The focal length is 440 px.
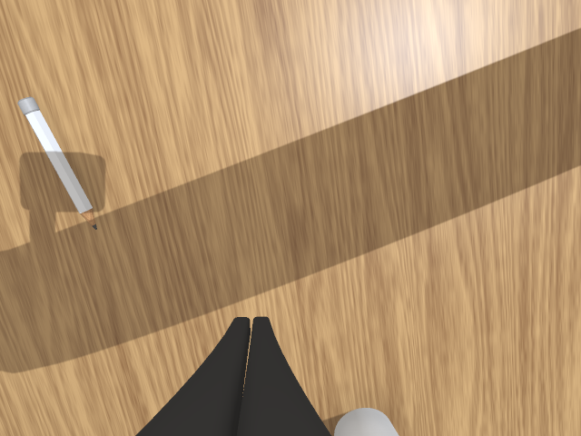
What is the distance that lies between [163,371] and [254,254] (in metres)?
0.119

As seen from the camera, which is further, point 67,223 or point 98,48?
point 67,223

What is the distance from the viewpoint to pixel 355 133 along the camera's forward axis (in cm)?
30.2

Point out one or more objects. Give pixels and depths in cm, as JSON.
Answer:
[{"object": "pencil", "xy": [57, 158], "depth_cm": 28.6}]

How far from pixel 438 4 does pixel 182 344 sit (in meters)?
0.301

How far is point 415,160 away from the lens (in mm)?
310

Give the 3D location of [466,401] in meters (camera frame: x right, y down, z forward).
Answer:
(0.146, 0.153, 0.363)

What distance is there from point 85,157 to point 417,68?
23.2 centimetres

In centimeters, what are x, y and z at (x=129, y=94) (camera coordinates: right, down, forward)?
(-10.6, -8.1, 28.8)

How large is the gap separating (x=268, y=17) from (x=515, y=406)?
1.187 ft

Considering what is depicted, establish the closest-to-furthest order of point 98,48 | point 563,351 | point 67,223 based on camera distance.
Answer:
point 98,48
point 67,223
point 563,351

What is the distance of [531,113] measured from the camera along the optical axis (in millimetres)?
306

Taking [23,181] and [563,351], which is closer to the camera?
[23,181]

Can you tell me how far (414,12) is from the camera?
0.935 ft

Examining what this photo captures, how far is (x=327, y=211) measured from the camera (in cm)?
31.5

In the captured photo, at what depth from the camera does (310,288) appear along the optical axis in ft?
1.082

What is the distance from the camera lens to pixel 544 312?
0.346m

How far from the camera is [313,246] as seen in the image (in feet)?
1.055
